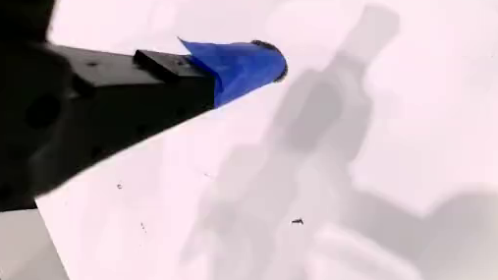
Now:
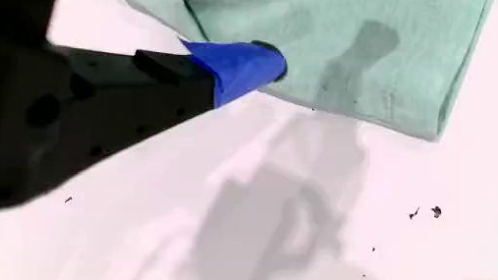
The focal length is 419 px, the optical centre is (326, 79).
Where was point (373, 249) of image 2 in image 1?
out of view
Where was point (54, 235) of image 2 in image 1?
[297, 211]
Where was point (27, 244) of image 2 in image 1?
[257, 203]
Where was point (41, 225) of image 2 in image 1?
[278, 189]
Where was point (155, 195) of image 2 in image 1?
[479, 235]
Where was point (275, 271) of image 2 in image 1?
out of view
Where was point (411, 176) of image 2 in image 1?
out of view
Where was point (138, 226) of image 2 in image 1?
[443, 266]
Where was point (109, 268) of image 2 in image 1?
out of view
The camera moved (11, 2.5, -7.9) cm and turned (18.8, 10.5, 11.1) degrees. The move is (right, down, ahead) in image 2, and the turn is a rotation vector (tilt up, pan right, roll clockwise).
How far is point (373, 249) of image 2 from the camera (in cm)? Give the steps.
Same point in image 1: out of view, so can't triangulate
Estimated depth ≈ 13.7 cm
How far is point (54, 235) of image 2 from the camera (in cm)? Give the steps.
Same point in image 1: (297, 211)
Lens distortion: too large to triangulate
Estimated depth ≈ 21.2 cm
